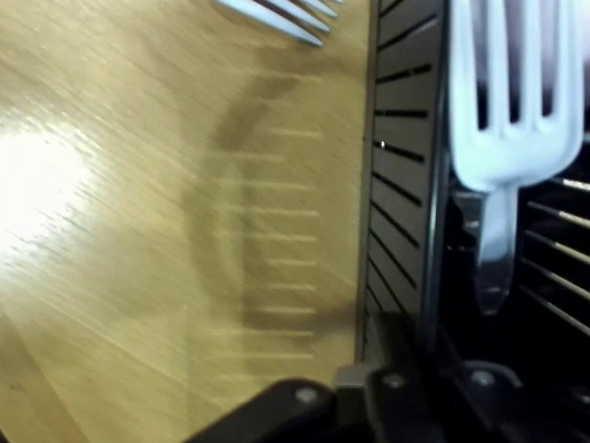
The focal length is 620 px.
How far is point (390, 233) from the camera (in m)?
0.19
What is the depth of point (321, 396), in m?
0.12
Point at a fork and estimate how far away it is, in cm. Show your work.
Position in the image: (509, 154)
Edge pixels: (450, 148), (580, 148)
Span in the image = 580 - 450 = 130 px
Physical span ≈ 3.2 cm
Distance from the camera = focal length · physical span / span in the image = 620 · 3.2 / 130 = 15.3 cm
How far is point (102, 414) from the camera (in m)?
0.26
